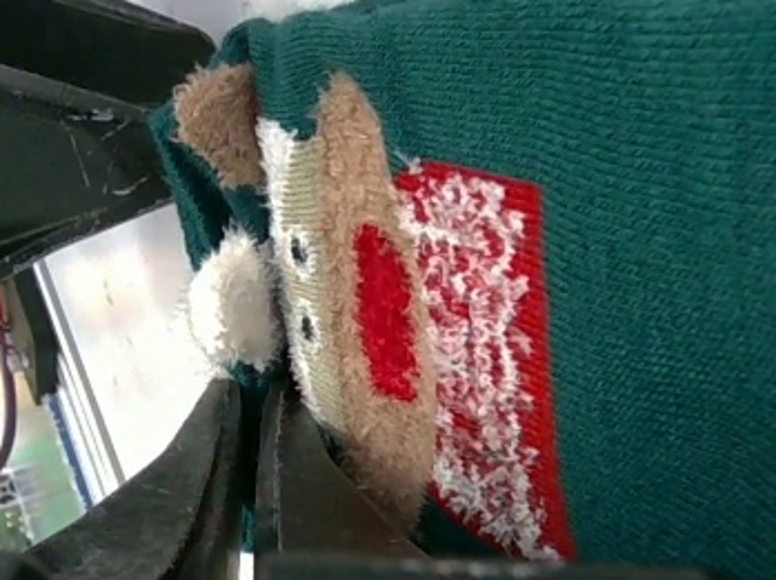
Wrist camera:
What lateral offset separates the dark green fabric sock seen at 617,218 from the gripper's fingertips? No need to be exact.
Right 3 centimetres
